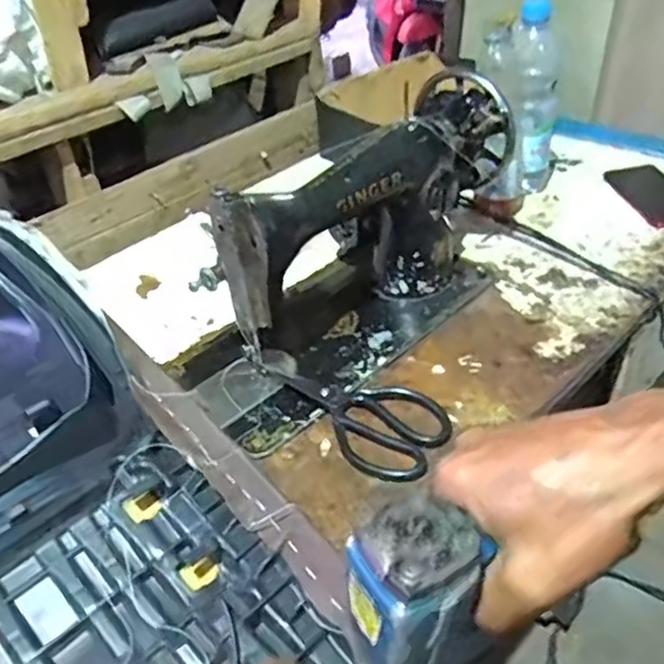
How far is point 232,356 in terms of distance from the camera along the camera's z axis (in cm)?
67.1

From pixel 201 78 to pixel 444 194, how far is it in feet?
1.681

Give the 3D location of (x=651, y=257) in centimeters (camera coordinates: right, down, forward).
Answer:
(36.7, -8.5, 73.7)

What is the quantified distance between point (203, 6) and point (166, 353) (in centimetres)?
67.3

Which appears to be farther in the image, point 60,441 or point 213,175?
point 213,175

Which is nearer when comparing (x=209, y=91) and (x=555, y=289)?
(x=555, y=289)

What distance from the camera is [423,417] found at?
0.583m

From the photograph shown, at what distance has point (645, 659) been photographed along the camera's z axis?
1103 millimetres

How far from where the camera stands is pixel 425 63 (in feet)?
3.456

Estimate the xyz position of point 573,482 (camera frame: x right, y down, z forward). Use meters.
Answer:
(0.105, 0.065, 0.279)

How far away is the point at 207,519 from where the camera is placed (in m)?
0.459

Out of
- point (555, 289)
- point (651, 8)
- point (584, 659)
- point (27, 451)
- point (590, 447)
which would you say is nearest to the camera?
point (590, 447)

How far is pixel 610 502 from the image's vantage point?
27.3cm

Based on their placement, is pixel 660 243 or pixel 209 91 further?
pixel 209 91

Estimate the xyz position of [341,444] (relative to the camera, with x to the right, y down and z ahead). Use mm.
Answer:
(8, 98, 562)

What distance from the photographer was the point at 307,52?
3.700ft

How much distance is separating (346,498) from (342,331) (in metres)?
0.219

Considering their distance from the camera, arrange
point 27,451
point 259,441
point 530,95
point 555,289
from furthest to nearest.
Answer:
point 530,95
point 555,289
point 259,441
point 27,451

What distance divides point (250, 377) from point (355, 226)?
0.218 meters

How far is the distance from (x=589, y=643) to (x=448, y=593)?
1044 millimetres

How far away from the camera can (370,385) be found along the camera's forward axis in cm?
61.5

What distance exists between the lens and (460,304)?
71.1cm

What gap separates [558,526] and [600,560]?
2.1cm
